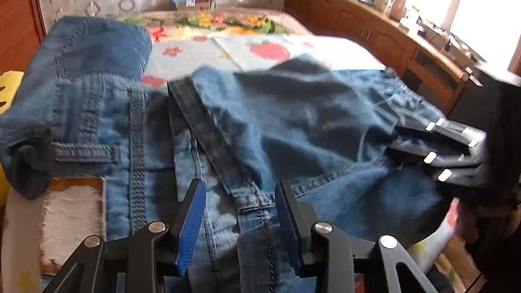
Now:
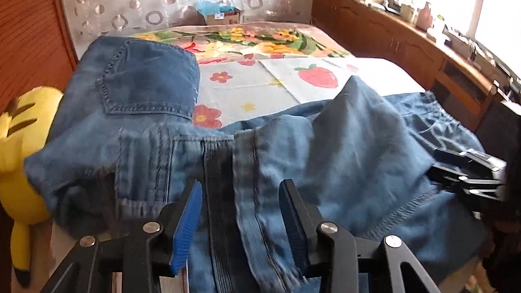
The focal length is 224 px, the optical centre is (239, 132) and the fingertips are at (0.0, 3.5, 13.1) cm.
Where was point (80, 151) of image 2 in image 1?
[32, 112]
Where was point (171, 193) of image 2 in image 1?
[98, 137]
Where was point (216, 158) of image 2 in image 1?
[142, 108]
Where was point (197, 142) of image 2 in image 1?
[124, 92]
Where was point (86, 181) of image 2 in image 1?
[35, 139]
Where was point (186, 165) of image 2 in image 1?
[114, 112]
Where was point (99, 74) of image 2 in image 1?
[59, 49]
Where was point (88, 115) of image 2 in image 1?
[44, 83]
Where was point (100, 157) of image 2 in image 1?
[47, 116]
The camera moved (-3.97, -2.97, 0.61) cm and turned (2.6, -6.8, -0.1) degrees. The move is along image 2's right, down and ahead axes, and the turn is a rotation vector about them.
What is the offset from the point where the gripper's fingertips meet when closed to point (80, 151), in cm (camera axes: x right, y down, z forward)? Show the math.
Same point in image 1: (32, 112)
Lens distortion: too large to triangulate
Depth ≈ 16.7 cm
Right of the camera ≈ -14.7 cm
Down from the camera ≈ 1.7 cm
Offset = (right, down, depth) − fingertips = (-14.7, 1.7, 16.7) − (0.0, 3.5, 13.1) = (-14.7, -1.8, 3.6) cm
Between the fingers? no
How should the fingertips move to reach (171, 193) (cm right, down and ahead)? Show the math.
Same point in image 1: (98, 137)
Lens distortion: noticeable, but triangulation still works here
Without the rotation = (98, 137) rotated by (-2.6, 6.8, 0.1) degrees = (132, 146)
Disparity in y = 146 − 193 = -47 px
Pixels from centre = 146 − 132 = 14 px
Depth = (focal length × move down − pixels from centre × move ahead) / disparity = (224 × (-2.97) − 14 × 0.61) / (-47) = (-665.28 − 8.54) / (-47) = -673.82 / (-47) = 14.3 cm
Right of the camera ≈ -4.6 cm
Down from the camera ≈ 4.2 cm
Offset = (right, down, depth) − fingertips = (-4.6, 4.2, 14.3) − (0.0, 3.5, 13.1) = (-4.6, 0.7, 1.2) cm
Between the fingers? maybe
